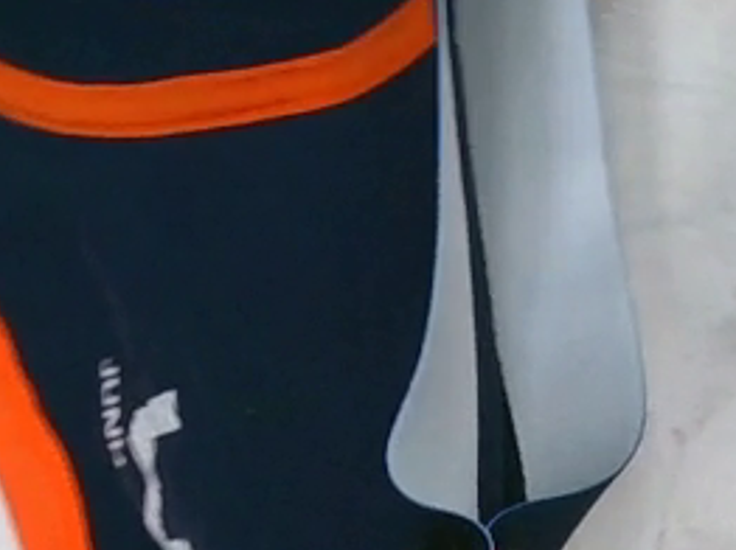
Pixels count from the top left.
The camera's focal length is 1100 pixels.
Question: From this vantage point, how far off is the surface at [209, 127]?
A) 21 inches
B) 2 inches
C) 5 inches
D) 10 inches
Answer: D)

Question: I'm wondering how far the surface at [678, 279] is from the surface at [4, 282].
A) 6 inches
B) 13 inches
Answer: A)

Question: From this vantage point, how far off is the surface at [639, 492]?
A) 1 inch
B) 4 inches
C) 2 inches
D) 9 inches
Answer: D)

Question: The surface at [139, 363] to the surface at [639, 492], how far?
A) 3 inches
B) 7 inches
C) 4 inches
D) 2 inches
Answer: C)

Question: Would you say the surface at [650, 144] sits under 3.9 inches away from the camera?
A) Yes
B) No
Answer: B)

Question: Under 20 inches from the camera, the surface at [622, 85]?
A) Yes
B) No
Answer: A)

Question: Tell me the distance between the camera and the surface at [678, 279].
A) 9 inches
B) 18 inches
Answer: A)

